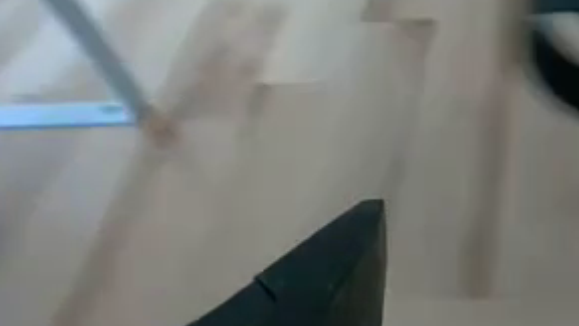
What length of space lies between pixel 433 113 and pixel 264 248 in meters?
0.092

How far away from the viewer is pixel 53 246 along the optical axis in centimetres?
31.8

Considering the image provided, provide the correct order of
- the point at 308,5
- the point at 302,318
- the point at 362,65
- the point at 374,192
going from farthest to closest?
1. the point at 308,5
2. the point at 362,65
3. the point at 374,192
4. the point at 302,318

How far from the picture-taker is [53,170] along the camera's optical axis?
35.2cm

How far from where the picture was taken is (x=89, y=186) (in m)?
0.336

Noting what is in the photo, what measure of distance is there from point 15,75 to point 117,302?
0.199m

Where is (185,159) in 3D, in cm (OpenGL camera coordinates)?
(-4.6, 0.2, -32.4)

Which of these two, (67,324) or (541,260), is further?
(67,324)

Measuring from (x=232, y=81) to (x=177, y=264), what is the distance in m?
0.107

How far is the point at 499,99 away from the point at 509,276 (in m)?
0.087

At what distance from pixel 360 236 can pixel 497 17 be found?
0.832 feet

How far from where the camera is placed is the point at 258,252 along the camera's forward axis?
0.273 meters

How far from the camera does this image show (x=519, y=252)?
22.8 centimetres

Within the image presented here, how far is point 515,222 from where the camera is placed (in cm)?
23.6

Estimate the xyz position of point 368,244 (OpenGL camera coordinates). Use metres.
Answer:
(0.011, -0.011, -0.087)

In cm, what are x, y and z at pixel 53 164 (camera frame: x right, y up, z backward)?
(-11.4, 0.1, -35.6)

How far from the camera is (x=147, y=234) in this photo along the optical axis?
0.302 m

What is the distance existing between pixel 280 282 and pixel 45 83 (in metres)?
0.363

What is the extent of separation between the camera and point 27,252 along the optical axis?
32.1 cm

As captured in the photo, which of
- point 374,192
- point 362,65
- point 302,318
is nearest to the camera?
point 302,318

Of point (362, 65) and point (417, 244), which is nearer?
point (417, 244)

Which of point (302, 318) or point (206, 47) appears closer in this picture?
point (302, 318)

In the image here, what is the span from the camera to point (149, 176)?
12.80 inches
